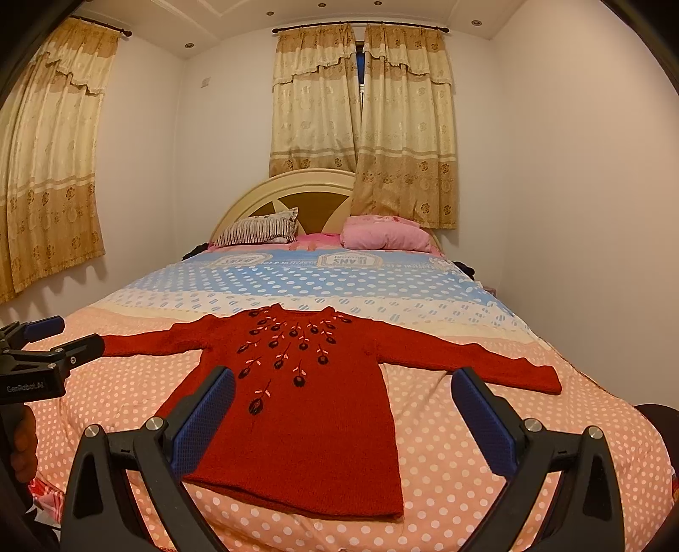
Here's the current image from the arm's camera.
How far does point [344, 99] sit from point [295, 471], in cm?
about 218.5 centimeters
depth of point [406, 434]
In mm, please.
about 298 millimeters
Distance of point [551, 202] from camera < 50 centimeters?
nope
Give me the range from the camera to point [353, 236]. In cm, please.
about 151.7 centimeters
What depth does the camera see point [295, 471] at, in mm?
about 245 millimeters
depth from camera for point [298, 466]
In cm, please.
about 25.2 centimeters
